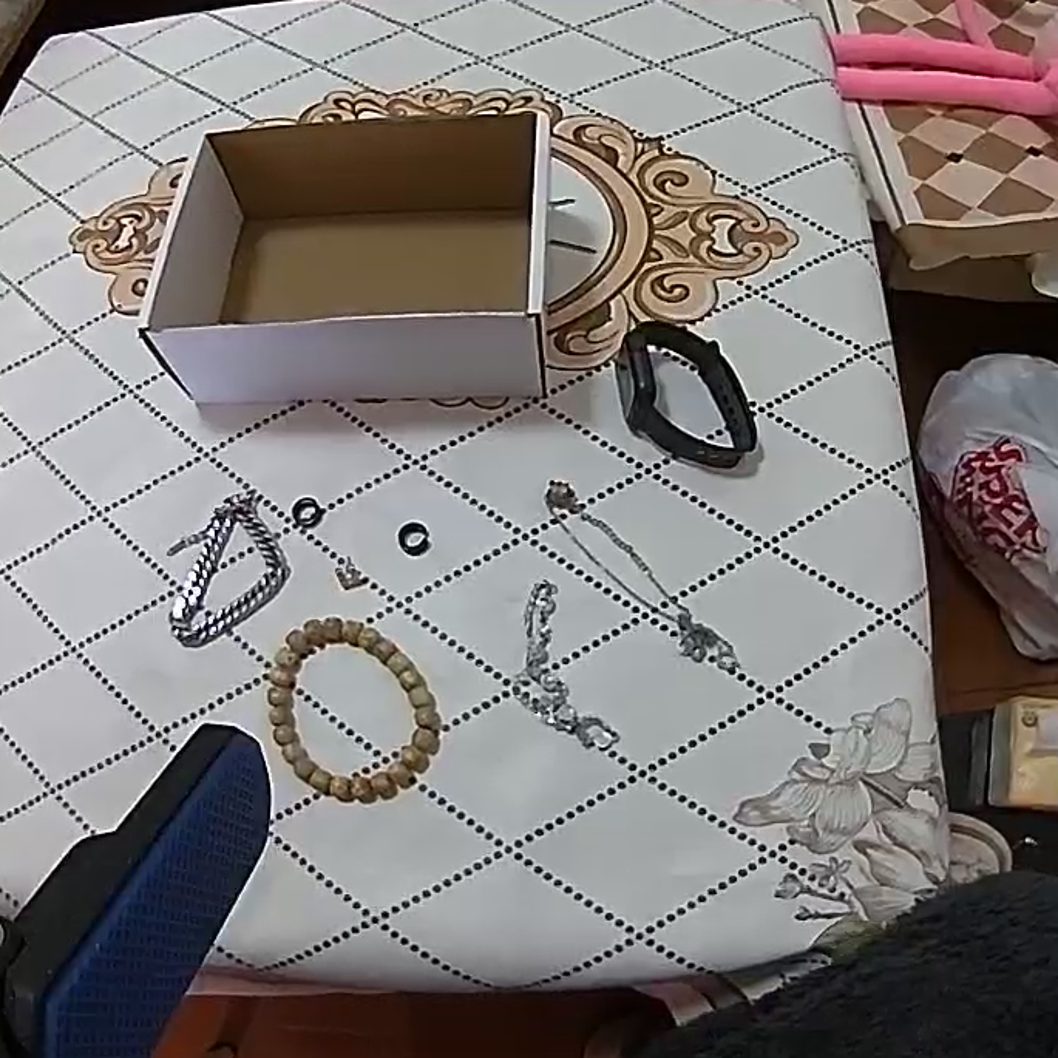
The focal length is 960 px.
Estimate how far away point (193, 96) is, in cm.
52.9
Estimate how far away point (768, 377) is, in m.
0.46
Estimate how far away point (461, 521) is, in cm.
42.3
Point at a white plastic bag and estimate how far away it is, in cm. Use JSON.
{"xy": [1055, 502], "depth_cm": 72.7}
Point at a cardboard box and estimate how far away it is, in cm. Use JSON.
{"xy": [326, 258], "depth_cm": 47.6}
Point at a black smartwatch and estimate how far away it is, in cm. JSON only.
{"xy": [635, 369], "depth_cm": 42.4}
